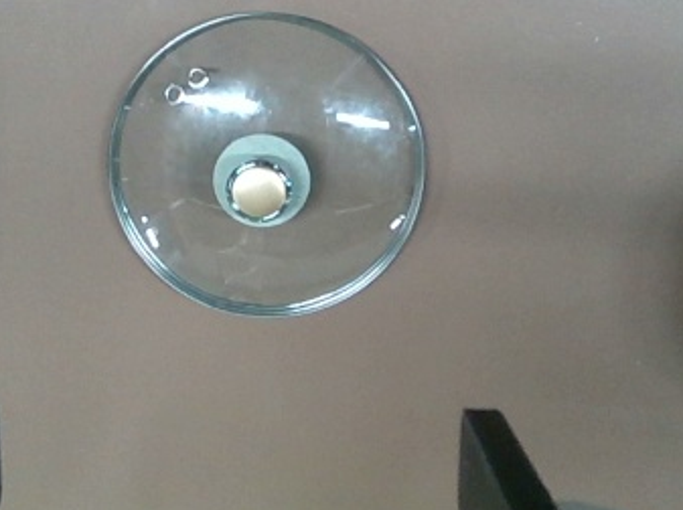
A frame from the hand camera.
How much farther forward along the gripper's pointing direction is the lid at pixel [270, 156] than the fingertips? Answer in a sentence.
Measured along the approach axis, the fingertips are short of the lid at pixel [270, 156] by 0.395m.
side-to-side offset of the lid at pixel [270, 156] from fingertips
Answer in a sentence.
The lateral move that lines the hand up with the lid at pixel [270, 156] is 0.003m right.
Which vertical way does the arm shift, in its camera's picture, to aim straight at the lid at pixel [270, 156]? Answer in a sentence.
As shown by the wrist cam, the gripper reaches the lid at pixel [270, 156] in aim by moving up.
